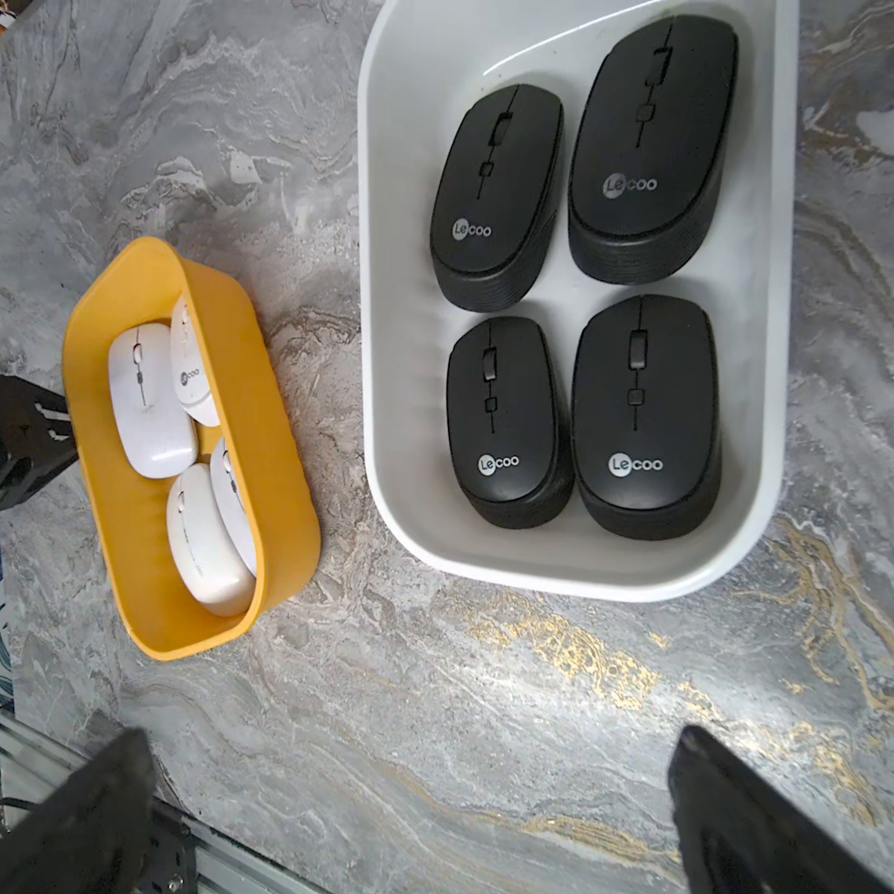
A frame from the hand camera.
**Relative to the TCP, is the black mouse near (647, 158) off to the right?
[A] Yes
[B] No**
A

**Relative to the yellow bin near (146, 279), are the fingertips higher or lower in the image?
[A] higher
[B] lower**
B

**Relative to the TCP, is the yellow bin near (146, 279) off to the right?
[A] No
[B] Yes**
A

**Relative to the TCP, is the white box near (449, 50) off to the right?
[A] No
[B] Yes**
B

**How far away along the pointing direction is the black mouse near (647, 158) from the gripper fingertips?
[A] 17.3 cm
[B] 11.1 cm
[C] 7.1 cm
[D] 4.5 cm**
A

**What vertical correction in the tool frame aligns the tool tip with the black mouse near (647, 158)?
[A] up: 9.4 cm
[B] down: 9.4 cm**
A

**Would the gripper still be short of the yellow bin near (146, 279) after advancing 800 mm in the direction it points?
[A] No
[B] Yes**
A

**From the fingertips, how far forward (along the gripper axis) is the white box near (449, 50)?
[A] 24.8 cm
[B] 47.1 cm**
A

